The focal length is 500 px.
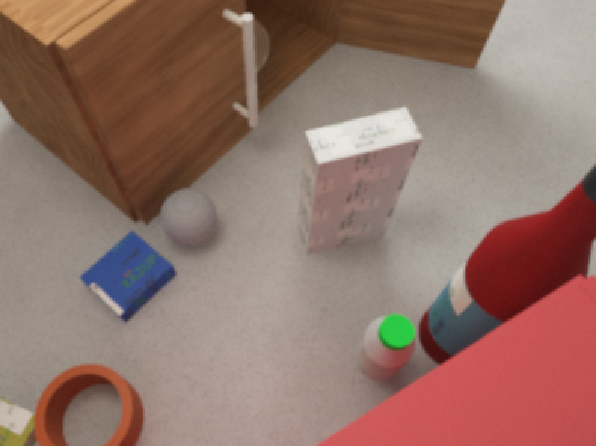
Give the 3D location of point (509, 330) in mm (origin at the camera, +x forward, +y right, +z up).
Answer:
(283, 113, -59)

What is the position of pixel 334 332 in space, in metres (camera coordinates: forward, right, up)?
(0.556, 0.039, -0.121)

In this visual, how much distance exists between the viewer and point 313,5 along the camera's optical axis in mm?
748

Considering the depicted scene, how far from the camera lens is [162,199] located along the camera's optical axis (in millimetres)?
605

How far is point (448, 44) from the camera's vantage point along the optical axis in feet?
2.407

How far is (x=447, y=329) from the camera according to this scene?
18.97 inches

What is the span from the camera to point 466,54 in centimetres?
74.1

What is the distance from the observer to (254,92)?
569 mm

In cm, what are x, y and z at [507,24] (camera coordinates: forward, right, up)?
(80.8, 30.8, 29.3)

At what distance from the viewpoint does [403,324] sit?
0.460 m

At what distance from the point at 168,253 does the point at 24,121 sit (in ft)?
0.891

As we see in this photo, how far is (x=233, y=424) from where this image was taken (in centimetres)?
50.1

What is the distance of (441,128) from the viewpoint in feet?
2.311
